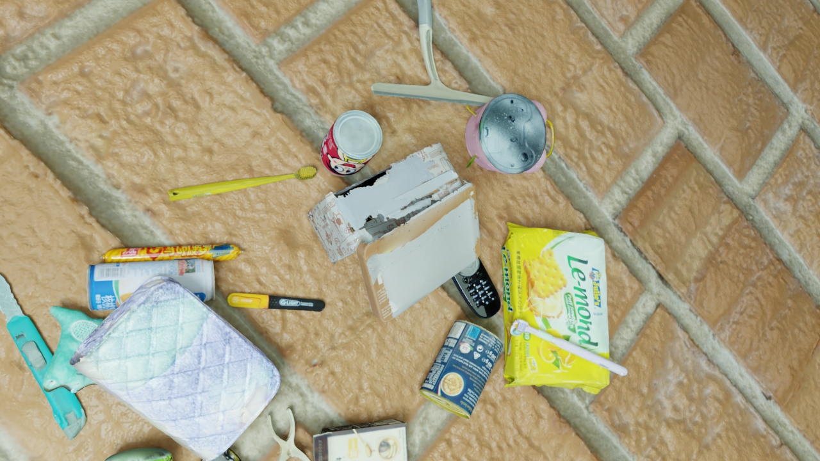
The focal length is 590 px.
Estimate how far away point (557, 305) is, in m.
0.825
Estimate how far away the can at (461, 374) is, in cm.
79.0
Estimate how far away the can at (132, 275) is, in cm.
68.8
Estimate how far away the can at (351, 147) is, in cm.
78.3
